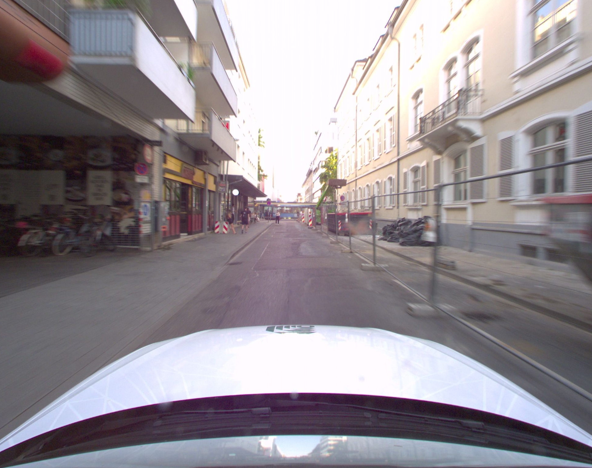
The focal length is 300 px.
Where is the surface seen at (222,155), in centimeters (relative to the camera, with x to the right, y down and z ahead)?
(-406, -427, 1591)

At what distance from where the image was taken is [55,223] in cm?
857

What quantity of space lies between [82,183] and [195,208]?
566 cm

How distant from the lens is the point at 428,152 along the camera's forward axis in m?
14.8

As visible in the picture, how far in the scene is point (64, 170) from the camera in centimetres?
1010

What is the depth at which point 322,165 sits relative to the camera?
60968 mm

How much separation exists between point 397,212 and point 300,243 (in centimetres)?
766

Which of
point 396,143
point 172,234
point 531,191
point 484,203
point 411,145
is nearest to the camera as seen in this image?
point 531,191

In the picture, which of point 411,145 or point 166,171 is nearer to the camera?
point 166,171

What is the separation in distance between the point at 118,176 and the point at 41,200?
112 inches

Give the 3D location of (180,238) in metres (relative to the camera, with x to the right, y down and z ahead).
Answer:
(-5.17, 0.17, 13.09)

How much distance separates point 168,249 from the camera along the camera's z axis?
10.7m

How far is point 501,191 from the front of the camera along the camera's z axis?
976 cm

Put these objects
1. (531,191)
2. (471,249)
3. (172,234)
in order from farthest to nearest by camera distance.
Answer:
(172,234) → (471,249) → (531,191)

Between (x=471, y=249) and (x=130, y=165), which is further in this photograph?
(x=471, y=249)

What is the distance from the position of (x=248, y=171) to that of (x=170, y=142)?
72.4ft

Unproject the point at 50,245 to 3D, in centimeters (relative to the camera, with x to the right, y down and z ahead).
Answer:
(-694, 32, 818)

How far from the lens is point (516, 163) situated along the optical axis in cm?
910

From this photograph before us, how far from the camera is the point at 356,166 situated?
30.2m

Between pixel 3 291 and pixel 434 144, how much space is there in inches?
591

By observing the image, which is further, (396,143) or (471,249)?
(396,143)

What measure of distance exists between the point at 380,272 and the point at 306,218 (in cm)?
2670

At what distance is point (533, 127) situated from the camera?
861 centimetres
